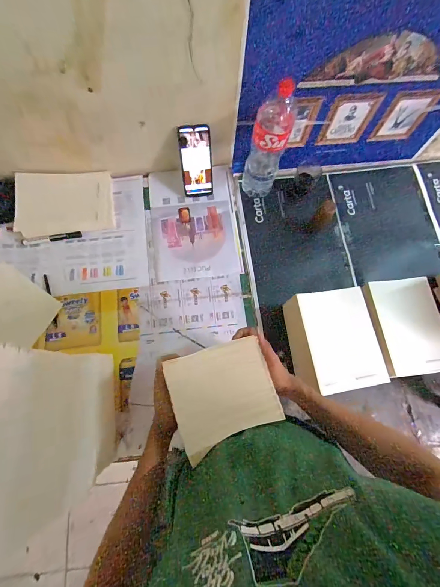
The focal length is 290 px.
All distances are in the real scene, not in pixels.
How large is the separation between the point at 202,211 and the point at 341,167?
1.545 feet

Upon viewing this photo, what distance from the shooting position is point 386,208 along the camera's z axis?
3.010 ft

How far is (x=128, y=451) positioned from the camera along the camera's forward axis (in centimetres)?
63.5

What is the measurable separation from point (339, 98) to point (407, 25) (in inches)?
6.45

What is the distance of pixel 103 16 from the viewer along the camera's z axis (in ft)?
1.643

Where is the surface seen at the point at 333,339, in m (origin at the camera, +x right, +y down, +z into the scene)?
(0.261, 0.106, 0.671)

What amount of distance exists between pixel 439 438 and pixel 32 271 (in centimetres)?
197.1

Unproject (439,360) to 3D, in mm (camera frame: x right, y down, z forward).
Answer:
(527, 161, 699)

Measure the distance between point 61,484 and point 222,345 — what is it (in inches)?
12.23

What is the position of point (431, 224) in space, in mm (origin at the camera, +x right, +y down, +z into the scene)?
(634, -208, 874)

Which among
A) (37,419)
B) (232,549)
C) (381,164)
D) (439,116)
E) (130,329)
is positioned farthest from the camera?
(381,164)

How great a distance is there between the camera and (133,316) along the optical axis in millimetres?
724

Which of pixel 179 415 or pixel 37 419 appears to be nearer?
pixel 37 419

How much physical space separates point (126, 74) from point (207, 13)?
19.5 centimetres

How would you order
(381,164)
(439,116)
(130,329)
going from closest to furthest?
(130,329)
(439,116)
(381,164)

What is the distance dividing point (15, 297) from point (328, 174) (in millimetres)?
950

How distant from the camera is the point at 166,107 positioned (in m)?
0.669

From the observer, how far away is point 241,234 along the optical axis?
2.678ft

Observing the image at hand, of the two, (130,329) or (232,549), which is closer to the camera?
(232,549)

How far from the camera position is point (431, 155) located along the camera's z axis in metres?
0.931

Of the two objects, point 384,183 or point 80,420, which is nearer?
point 80,420

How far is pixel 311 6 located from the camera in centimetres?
53.3

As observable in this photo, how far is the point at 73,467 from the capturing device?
17.95 inches
